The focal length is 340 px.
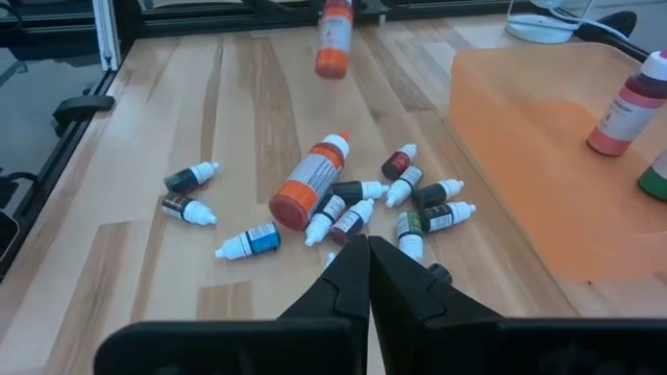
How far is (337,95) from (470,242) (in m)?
0.25

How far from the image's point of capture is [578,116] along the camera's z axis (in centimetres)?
39.7

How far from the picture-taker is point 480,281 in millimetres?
246

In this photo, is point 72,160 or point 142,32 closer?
point 72,160

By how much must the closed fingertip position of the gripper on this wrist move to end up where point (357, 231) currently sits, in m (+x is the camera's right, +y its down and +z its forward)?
(0.008, 0.015, 0.159)

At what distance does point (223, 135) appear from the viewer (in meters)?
0.37

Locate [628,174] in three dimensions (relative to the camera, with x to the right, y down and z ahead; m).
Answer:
(0.287, -0.014, 0.327)

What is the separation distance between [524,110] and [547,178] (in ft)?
0.39

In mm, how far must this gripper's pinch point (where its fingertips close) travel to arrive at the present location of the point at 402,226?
158

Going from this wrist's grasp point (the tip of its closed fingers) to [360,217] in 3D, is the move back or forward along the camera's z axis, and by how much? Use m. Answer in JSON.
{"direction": "forward", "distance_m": 0.158}

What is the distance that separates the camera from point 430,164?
1.105ft

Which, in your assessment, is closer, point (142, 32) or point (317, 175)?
point (317, 175)

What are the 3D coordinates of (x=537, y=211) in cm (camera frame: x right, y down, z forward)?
(17.7, 2.0, 29.3)

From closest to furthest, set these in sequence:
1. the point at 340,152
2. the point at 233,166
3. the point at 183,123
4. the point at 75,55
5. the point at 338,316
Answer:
the point at 338,316 < the point at 340,152 < the point at 233,166 < the point at 183,123 < the point at 75,55

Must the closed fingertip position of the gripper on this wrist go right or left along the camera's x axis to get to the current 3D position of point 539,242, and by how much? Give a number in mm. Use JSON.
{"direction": "right", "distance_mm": 154}

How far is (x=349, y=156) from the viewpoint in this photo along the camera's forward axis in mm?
344

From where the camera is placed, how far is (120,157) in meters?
0.34

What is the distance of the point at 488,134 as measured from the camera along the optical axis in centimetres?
36.6

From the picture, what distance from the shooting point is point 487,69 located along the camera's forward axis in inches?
14.90

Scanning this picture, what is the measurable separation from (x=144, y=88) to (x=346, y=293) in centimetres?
47.8

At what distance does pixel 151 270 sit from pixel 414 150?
9.80 inches

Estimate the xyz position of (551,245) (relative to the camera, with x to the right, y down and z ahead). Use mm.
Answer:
(173, 45, 268)

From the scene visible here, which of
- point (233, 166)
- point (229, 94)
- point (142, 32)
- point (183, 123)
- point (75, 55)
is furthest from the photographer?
point (142, 32)

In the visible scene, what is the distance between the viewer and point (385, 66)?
48.5cm

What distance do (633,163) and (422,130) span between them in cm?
21.0

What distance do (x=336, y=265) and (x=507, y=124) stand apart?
37.0 centimetres

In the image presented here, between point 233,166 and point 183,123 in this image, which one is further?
point 183,123
